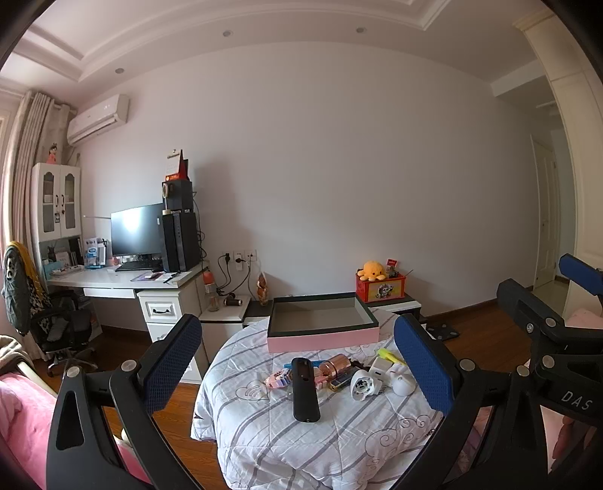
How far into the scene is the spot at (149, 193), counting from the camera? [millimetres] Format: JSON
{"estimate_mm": 1553}
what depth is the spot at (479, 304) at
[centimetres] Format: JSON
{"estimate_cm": 179.2}
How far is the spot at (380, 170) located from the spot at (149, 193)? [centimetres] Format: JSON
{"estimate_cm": 181.0}
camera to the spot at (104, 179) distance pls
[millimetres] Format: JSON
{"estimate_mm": 1514}
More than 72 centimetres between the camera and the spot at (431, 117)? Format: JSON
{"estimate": true}
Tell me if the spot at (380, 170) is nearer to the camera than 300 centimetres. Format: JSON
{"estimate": true}
